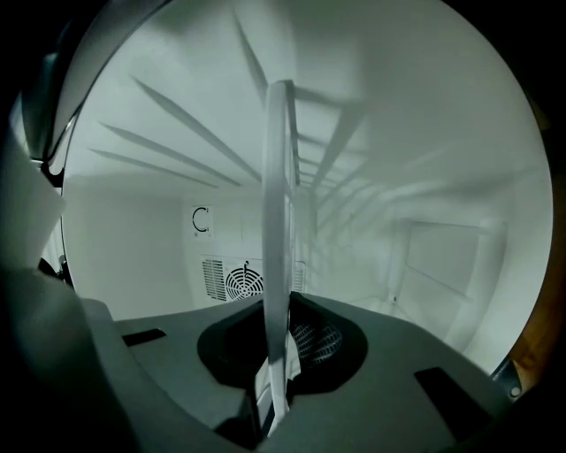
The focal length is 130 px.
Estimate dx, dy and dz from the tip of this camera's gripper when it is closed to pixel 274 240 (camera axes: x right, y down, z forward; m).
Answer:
(0.002, -0.047, -0.046)

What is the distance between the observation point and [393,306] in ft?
0.540

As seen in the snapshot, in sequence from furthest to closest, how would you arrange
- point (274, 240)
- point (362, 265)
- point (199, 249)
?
point (199, 249)
point (362, 265)
point (274, 240)

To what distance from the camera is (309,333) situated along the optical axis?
0.075 meters

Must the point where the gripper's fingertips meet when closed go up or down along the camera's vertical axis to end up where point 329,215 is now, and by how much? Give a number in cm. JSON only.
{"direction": "up", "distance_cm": 7.1}

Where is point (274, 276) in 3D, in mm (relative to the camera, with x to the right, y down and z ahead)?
(-5, 24, 62)

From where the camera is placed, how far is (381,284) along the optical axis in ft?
0.636

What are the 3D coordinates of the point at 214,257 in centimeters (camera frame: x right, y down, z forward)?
(-13.4, 5.9, 23.2)

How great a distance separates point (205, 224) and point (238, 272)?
10.8cm

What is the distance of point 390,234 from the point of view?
186 millimetres

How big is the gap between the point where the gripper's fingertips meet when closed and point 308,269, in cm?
11.6

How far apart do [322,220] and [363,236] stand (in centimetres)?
7.2

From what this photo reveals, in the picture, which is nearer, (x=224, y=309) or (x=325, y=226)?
(x=224, y=309)

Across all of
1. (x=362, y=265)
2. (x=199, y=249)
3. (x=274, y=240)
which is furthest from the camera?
(x=199, y=249)

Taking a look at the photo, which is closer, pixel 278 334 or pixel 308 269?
pixel 278 334

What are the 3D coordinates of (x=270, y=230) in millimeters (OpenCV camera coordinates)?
(-7, 2, 60)

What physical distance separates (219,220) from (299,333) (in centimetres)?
21.0

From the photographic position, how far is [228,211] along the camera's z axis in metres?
0.220

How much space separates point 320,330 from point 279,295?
0.120 feet

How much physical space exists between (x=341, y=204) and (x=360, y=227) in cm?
4.8

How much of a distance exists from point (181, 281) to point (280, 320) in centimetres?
28.5

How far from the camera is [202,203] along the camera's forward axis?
0.735 ft

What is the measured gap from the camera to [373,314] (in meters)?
0.062

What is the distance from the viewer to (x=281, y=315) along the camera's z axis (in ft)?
0.208

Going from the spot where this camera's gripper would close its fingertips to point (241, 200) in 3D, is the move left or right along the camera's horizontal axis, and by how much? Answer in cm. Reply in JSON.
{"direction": "left", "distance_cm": 6.6}

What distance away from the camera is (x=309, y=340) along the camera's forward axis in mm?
74
